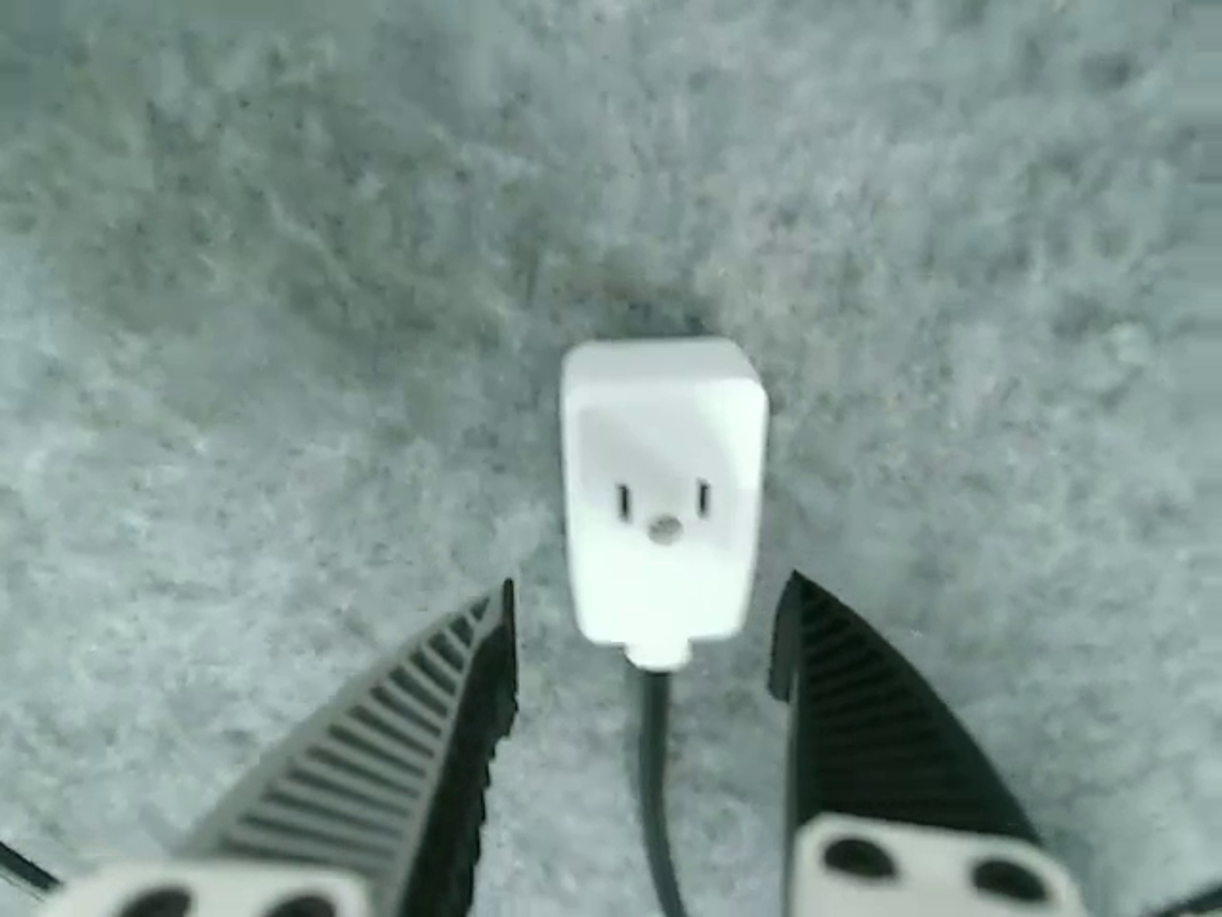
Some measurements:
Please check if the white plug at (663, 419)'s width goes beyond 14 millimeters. yes
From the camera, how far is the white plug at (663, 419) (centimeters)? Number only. 13.6
